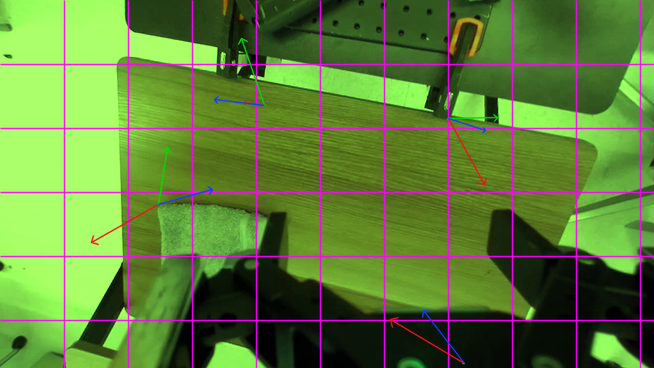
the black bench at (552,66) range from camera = 16.2 inches.
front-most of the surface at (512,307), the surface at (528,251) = The surface at (528,251).
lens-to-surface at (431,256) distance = 20.4 inches.
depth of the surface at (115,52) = 49.2 inches.
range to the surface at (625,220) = 40.4 inches.
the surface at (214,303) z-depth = 4.2 inches.
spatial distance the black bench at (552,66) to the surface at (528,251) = 14.2 inches.
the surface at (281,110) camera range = 19.4 inches.
